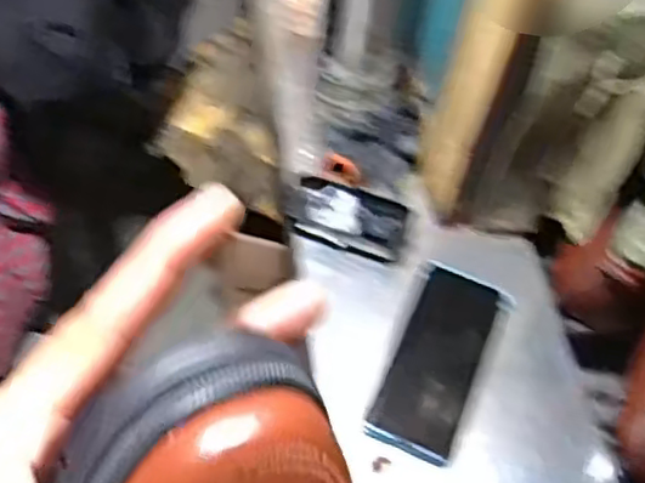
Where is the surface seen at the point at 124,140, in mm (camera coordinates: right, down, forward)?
(-271, -139, 1083)

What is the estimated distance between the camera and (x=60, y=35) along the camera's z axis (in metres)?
0.746

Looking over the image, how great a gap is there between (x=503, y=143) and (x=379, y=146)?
0.150 m

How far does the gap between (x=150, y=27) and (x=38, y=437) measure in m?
0.747

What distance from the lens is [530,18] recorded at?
512mm

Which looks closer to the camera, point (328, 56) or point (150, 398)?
point (150, 398)

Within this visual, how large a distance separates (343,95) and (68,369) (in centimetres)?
55.1

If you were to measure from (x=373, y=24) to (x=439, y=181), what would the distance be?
147 millimetres

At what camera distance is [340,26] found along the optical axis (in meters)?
0.692

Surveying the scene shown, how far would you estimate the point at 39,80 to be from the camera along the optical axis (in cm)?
75.8

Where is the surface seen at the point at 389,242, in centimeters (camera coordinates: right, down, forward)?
(5.7, 0.1, 68.3)

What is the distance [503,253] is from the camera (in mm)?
693

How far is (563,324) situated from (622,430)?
0.344ft

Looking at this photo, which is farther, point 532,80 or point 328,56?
point 328,56

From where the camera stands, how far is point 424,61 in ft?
2.261

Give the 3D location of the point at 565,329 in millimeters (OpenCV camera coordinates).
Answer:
(209, 76, 685)

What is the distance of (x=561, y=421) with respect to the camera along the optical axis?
0.613 metres

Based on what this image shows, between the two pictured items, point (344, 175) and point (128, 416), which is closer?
point (128, 416)

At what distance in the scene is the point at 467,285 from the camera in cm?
66.7

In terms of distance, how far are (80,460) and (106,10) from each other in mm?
683

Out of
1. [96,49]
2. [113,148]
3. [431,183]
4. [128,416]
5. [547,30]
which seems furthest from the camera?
[113,148]

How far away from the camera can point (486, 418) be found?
0.604 meters

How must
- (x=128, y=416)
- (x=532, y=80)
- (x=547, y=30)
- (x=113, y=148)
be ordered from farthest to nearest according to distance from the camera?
(x=113, y=148)
(x=532, y=80)
(x=547, y=30)
(x=128, y=416)
